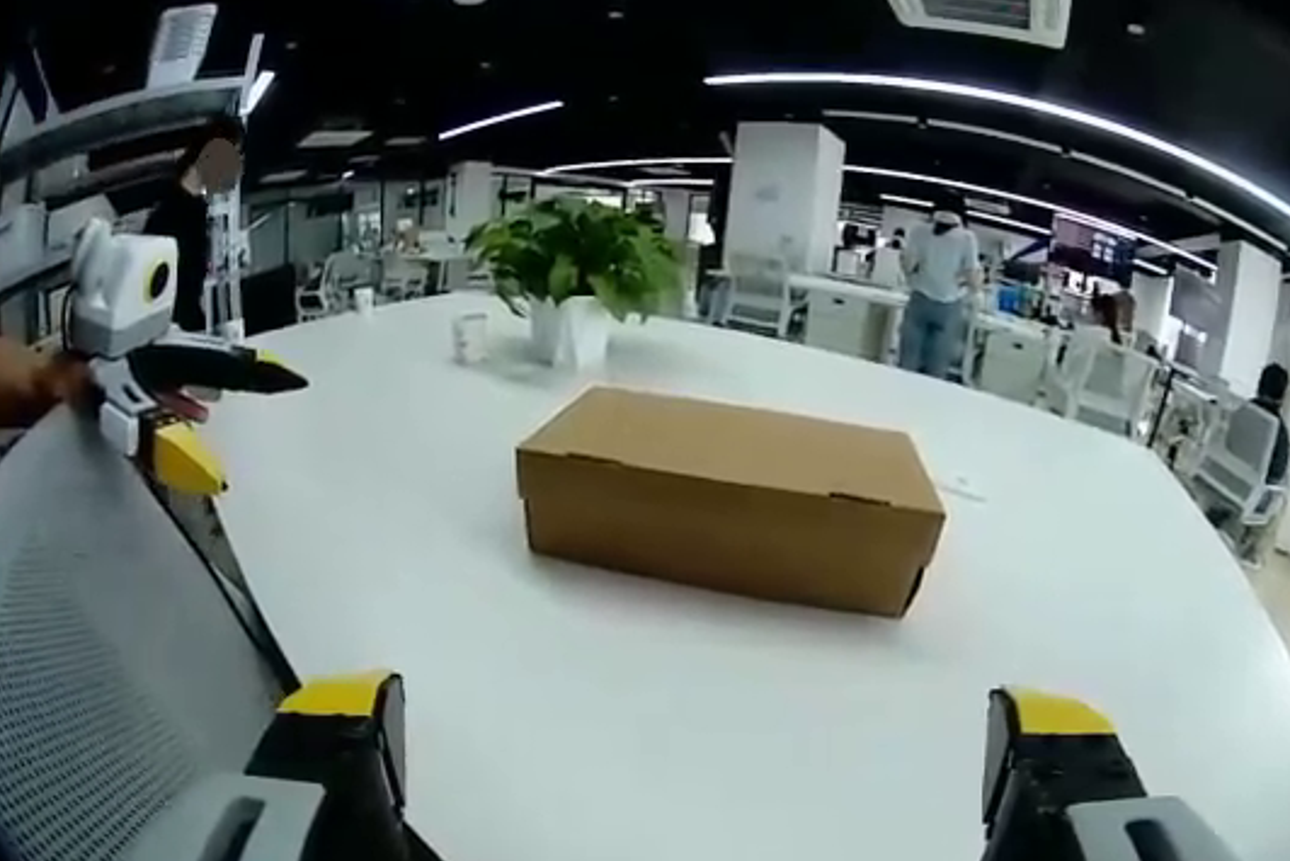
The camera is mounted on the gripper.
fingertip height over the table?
The tool tip's height over the table is 13.6 cm.

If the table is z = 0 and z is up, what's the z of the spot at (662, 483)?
Measured up from the table, the spot at (662, 483) is at 8.0 cm.

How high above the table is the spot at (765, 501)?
Measured up from the table, the spot at (765, 501) is at 7.9 cm.

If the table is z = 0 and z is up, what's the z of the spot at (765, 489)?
Measured up from the table, the spot at (765, 489) is at 8.8 cm.

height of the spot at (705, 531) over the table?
Measured up from the table, the spot at (705, 531) is at 4.8 cm.

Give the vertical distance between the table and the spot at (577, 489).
The spot at (577, 489) is 6.4 cm above the table.

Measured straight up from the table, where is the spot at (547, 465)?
The spot at (547, 465) is 7.9 cm above the table.

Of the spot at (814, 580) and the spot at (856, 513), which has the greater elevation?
The one that's higher is the spot at (856, 513).

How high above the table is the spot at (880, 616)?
Measured up from the table, the spot at (880, 616) is at 0.0 cm.

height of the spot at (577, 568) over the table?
The spot at (577, 568) is 0.0 cm above the table.

